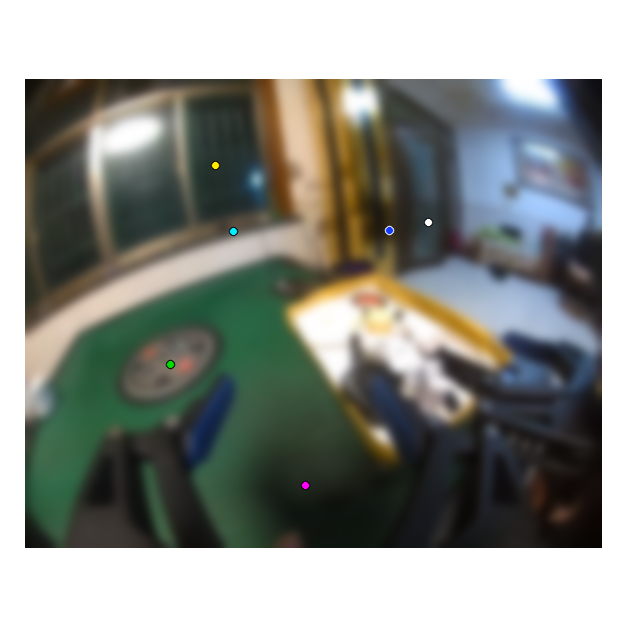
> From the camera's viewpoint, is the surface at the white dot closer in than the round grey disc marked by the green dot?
No.
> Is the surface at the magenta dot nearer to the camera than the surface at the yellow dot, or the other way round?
surface at the magenta dot
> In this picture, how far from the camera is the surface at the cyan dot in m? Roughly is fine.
1.3
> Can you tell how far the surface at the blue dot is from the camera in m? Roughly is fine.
1.6
